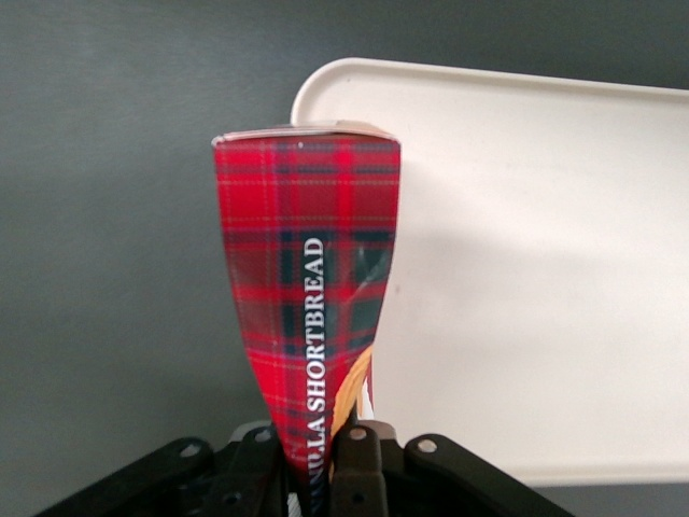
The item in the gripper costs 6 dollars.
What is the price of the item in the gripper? It costs 6 dollars.
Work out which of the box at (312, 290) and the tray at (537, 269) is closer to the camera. the box
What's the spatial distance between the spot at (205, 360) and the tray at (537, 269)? 22.1 cm
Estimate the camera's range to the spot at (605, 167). 26.0 cm
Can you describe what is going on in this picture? A black gripper is holding a red tartan package of shortbread upright in the view. Behind it, a pale, round-cornered tray with nothing visible on it lies on a dark grey surface.
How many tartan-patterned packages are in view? Just one.
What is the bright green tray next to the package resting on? The tray is white or cream, not green; it's on a dark grey surface.
